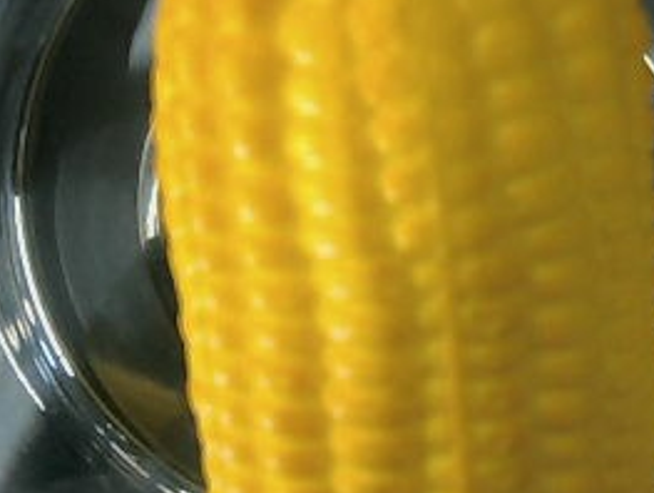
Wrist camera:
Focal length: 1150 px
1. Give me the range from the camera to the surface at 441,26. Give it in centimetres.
approximately 11.0 centimetres
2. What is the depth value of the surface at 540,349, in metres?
approximately 0.118 metres
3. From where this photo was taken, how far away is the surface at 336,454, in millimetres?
approximately 121 millimetres
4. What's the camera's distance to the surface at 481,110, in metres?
approximately 0.111 metres
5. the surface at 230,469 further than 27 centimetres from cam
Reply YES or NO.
NO
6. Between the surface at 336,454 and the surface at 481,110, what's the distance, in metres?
approximately 0.039 metres
